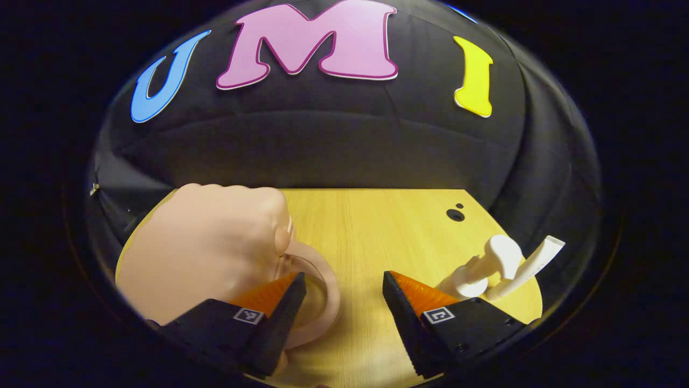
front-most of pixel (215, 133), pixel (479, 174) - pixel (215, 133)
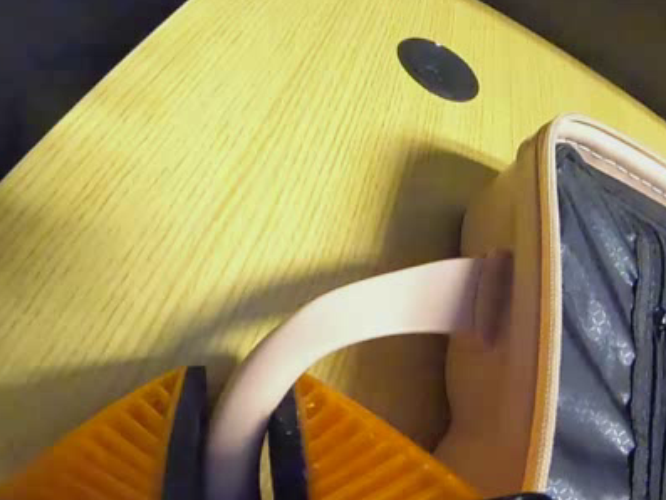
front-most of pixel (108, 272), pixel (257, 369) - pixel (257, 369)
